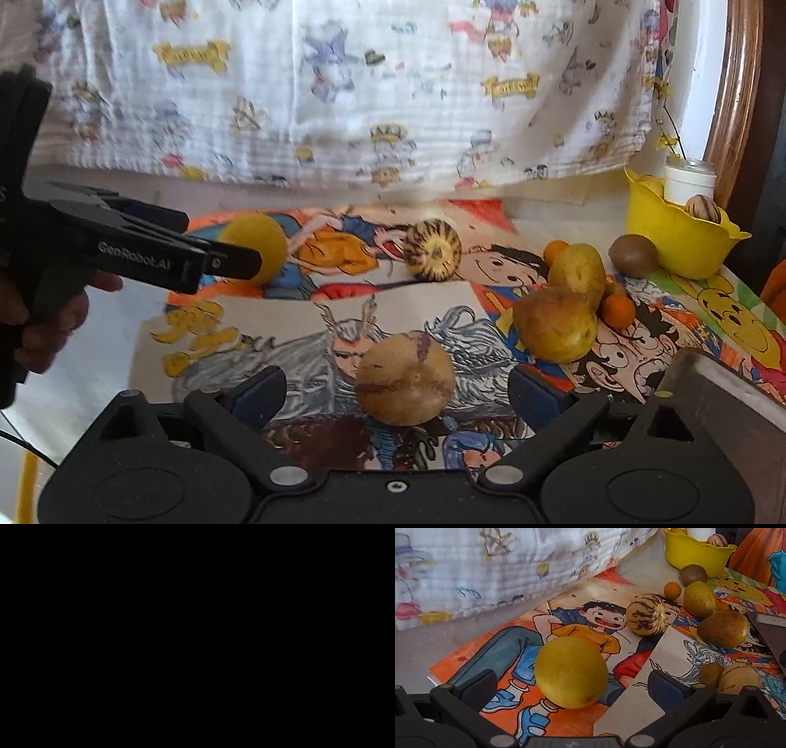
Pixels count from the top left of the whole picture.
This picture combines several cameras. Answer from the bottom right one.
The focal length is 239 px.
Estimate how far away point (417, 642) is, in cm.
18.2
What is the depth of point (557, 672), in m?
0.164
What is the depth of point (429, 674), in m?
0.185
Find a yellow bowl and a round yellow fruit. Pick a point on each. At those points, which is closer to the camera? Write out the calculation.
Yellow bowl: pixel (696, 555), depth ≈ 49.4 cm
Round yellow fruit: pixel (570, 672), depth ≈ 16.3 cm
Comparison: 16.3 < 49.4
Closer to the camera: round yellow fruit
